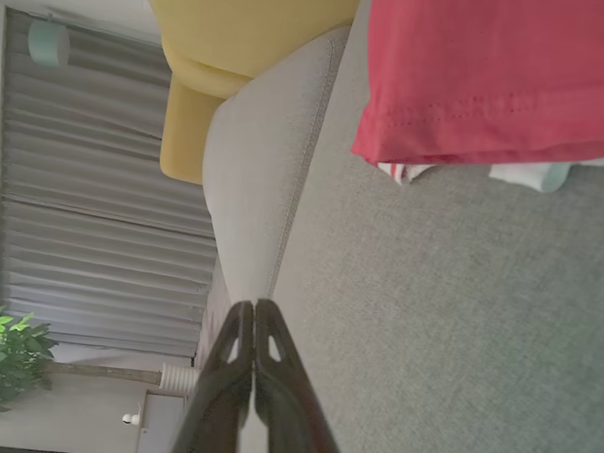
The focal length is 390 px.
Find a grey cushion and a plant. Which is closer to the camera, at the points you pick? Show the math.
Grey cushion: at (275, 127), depth ≈ 65.0 cm
Plant: at (10, 347), depth ≈ 310.8 cm
Depths: 65.0 < 310.8
Closer to the camera: grey cushion
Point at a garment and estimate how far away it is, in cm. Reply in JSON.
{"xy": [543, 64], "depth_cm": 10.1}
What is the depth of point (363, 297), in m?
0.227
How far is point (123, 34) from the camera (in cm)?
304.6
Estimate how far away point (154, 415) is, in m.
2.883
